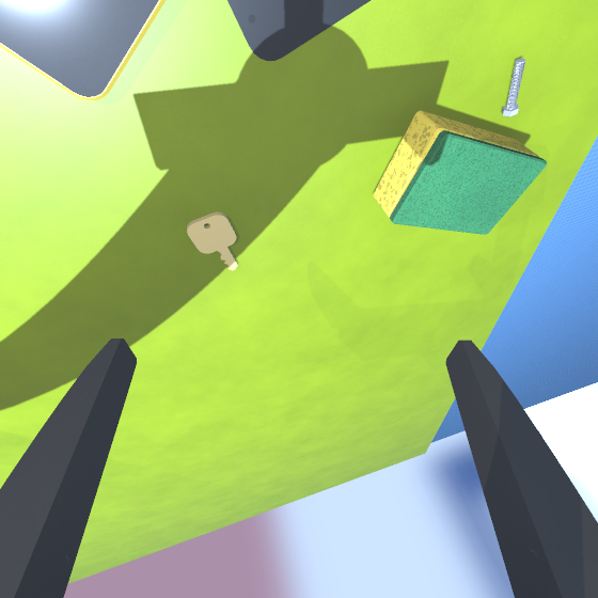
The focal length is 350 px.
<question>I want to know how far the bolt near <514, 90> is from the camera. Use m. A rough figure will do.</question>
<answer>Roughly 0.20 m</answer>
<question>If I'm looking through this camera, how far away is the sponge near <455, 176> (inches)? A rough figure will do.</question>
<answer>Roughly 8 in</answer>
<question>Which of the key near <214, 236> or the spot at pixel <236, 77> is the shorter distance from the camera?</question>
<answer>The spot at pixel <236, 77></answer>
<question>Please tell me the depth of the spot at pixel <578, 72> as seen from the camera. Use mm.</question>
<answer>Roughly 211 mm</answer>
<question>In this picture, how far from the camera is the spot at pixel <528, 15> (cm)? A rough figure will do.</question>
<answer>Roughly 18 cm</answer>
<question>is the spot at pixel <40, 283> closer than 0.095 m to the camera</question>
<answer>No</answer>
